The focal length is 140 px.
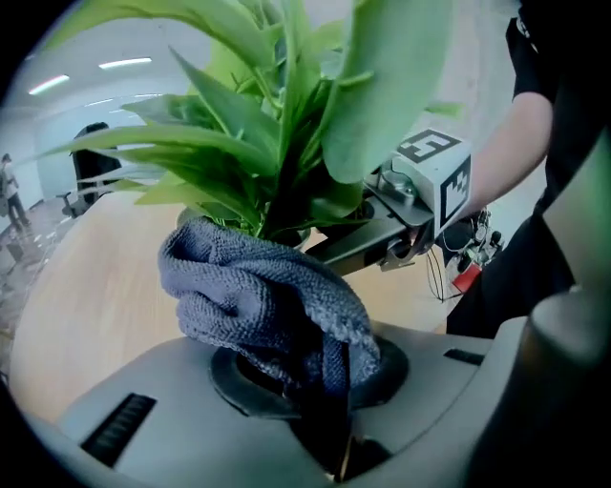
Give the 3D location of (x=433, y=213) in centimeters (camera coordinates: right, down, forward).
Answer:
(10.5, -2.4, 9.4)

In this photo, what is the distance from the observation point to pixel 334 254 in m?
0.10

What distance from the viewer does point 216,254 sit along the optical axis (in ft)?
0.27

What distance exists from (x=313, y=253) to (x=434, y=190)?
0.348 feet

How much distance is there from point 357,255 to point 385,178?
0.250 feet

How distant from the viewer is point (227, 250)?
0.08 m

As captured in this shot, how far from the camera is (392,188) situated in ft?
0.36

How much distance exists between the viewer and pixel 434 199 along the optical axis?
0.287 feet

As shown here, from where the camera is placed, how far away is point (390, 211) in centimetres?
10.9

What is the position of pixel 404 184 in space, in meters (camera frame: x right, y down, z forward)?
(0.084, -0.050, 0.104)

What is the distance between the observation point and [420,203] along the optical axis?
0.10 m

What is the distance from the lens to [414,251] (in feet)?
0.38

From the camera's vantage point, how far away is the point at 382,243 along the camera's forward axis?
10.2 centimetres

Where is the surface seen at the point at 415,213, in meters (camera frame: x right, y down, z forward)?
(0.089, -0.023, 0.099)
